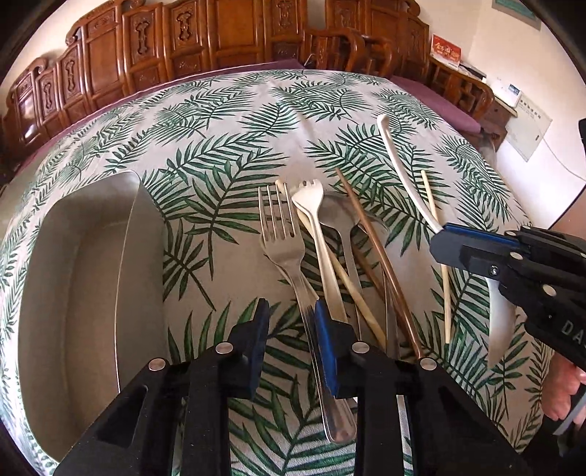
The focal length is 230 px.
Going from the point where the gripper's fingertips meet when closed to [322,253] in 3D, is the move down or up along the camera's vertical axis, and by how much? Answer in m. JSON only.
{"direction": "up", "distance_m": 0.032}

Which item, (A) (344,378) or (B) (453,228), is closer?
(A) (344,378)

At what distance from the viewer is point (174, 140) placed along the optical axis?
0.781 feet

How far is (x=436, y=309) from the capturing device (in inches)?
5.68

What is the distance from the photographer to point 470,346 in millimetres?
127

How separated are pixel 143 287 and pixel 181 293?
3.3 cm

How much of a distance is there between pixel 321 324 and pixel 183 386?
65mm

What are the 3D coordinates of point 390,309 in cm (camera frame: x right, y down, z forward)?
(6.7, 4.2, 14.1)

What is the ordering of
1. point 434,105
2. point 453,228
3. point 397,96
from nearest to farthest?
point 453,228 < point 397,96 < point 434,105

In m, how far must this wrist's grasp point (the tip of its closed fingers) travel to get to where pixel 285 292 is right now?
0.019

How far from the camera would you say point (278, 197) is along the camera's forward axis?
0.610ft

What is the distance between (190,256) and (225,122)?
205 mm

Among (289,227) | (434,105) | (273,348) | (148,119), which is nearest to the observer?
(273,348)

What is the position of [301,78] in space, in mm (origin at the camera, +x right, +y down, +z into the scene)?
(19, -365, 382)

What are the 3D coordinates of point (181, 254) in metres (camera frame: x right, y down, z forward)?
(-0.085, 0.004, 0.157)

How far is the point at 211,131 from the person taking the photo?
0.247m

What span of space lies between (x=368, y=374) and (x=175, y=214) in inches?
7.28

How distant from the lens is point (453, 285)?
0.510 ft

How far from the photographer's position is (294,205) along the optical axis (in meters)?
0.175

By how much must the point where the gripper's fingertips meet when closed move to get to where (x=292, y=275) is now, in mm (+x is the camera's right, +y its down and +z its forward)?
(0, -17, 19)

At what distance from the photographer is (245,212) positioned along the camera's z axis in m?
0.180

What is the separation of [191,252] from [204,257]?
0.012 meters

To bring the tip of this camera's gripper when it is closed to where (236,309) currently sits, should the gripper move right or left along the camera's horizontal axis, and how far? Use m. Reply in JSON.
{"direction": "left", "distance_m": 0.036}

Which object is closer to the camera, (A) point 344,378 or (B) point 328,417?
(A) point 344,378

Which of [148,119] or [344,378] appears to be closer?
[344,378]

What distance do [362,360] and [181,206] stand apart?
18.4cm

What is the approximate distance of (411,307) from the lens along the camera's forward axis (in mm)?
145
